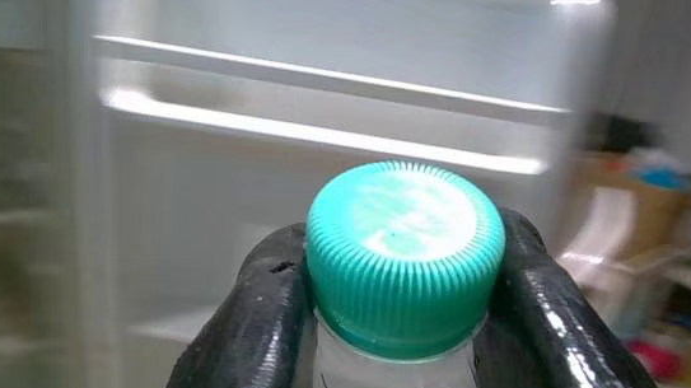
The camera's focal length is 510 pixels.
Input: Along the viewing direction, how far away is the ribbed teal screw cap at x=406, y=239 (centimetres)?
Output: The ribbed teal screw cap at x=406, y=239 sits about 7.3 centimetres away.
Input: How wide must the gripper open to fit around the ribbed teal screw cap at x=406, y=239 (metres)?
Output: It measures about 0.028 metres.
